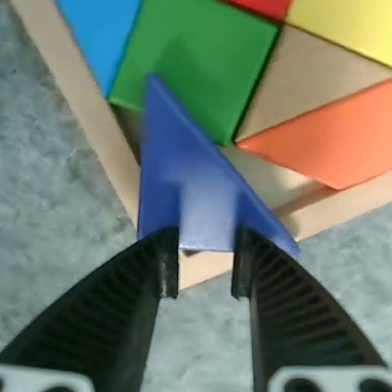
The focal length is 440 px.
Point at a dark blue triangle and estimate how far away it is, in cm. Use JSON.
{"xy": [190, 188], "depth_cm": 12.4}
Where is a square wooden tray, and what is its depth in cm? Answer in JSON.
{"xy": [46, 20], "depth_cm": 11.5}
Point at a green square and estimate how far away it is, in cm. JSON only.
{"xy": [195, 51], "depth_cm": 11.7}
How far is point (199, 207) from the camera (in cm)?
12.7
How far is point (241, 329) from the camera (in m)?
0.151
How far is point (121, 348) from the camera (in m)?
0.085
